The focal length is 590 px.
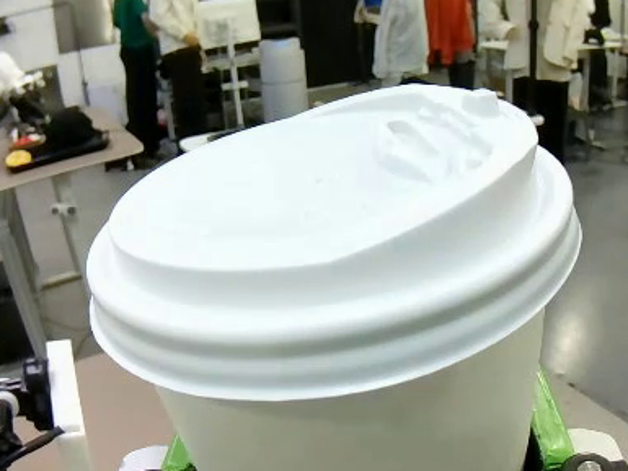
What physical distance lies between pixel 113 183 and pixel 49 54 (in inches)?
98.31

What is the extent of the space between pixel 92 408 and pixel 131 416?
68mm

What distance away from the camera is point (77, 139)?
2020mm

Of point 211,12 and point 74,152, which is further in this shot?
point 211,12

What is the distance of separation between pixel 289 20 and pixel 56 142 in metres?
5.318

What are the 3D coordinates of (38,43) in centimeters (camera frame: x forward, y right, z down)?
(572.4, -299.3, -205.9)

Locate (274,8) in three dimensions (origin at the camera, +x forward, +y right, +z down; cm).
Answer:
(662.8, -48.4, -265.0)

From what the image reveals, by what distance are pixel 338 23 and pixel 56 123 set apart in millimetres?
5575

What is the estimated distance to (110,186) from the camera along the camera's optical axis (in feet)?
14.294

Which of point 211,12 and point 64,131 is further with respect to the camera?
point 211,12

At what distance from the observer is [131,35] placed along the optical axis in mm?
4469

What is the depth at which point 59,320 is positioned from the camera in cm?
275.4

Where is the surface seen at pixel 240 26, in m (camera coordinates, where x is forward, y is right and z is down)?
(5.039, -0.667, -1.846)

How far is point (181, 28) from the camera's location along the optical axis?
4.053 meters

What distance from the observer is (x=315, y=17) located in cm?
683.4

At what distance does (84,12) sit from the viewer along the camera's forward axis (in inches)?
230.09

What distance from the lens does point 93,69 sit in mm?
6089

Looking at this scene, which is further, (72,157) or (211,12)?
(211,12)

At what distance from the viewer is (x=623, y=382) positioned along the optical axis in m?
1.930

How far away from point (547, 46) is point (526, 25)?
161 millimetres

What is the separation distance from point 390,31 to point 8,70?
237.9 centimetres
